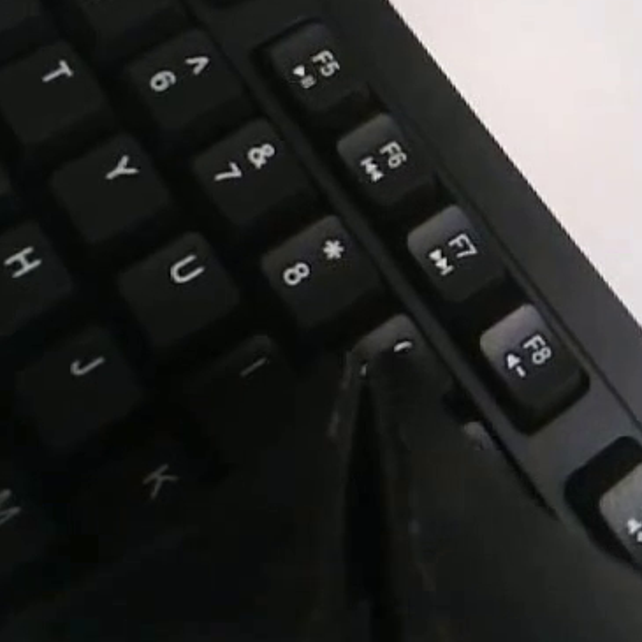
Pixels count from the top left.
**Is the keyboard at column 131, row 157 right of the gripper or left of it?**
Confirmed: left.

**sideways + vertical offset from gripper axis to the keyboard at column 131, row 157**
Go 3.5cm left and 3.5cm up.

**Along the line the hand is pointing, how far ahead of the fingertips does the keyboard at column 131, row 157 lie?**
3.0cm along the approach axis.

